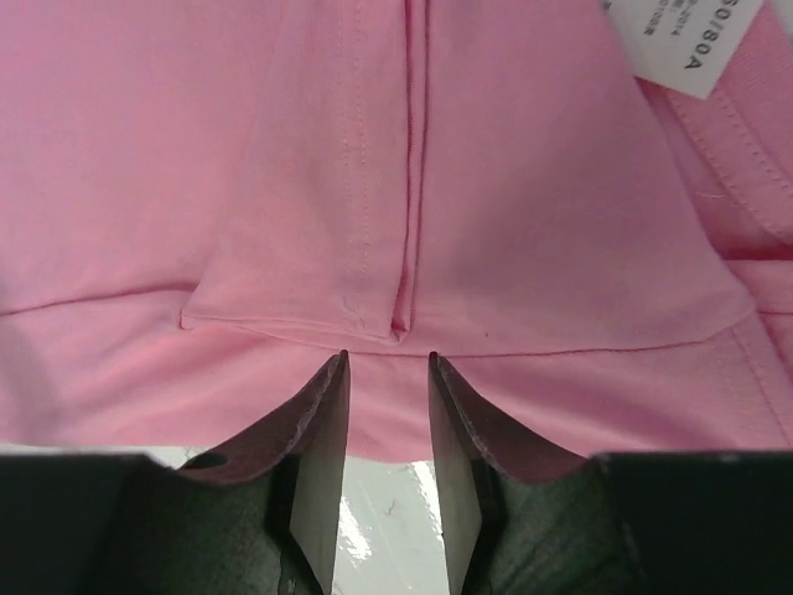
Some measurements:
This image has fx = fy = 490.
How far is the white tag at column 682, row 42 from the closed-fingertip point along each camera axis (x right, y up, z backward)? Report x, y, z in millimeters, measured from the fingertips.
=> (70, 81, 35)
